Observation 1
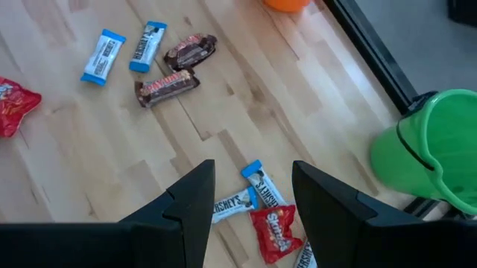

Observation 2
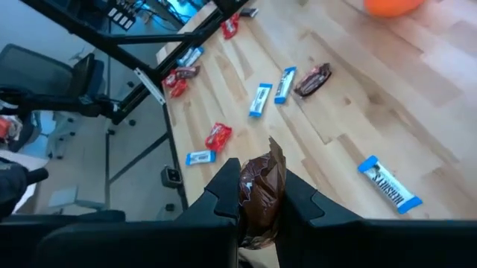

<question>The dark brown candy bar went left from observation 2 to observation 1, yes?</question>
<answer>Yes</answer>
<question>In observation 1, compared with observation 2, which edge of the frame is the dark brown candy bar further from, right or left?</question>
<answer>Right</answer>
